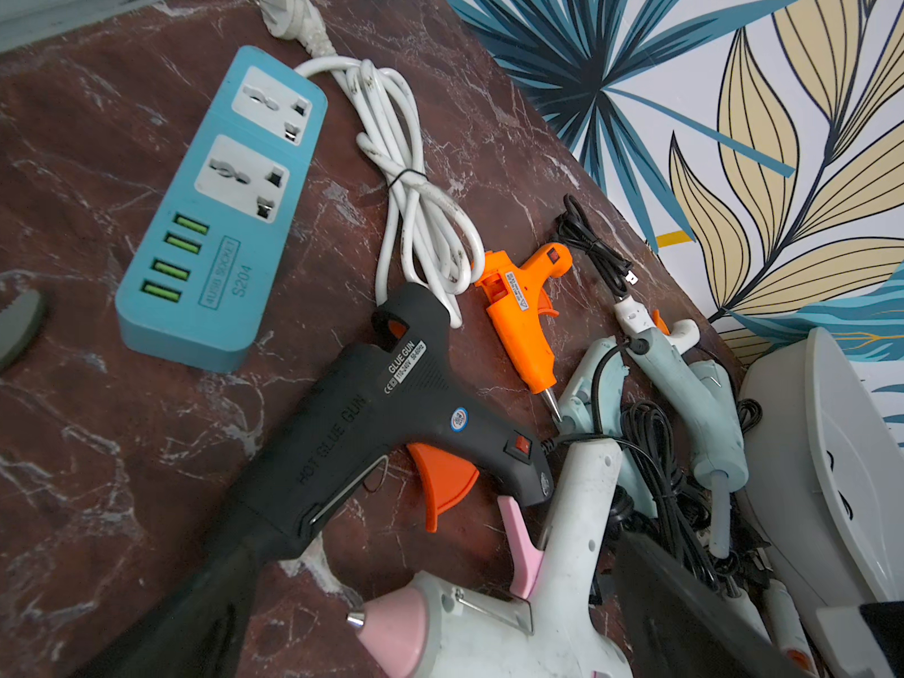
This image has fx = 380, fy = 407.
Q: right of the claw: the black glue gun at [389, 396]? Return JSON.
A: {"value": false}
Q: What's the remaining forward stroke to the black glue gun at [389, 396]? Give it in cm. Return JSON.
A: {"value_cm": 8.7}
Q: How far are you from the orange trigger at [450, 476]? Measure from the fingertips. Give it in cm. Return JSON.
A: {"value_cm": 11.3}
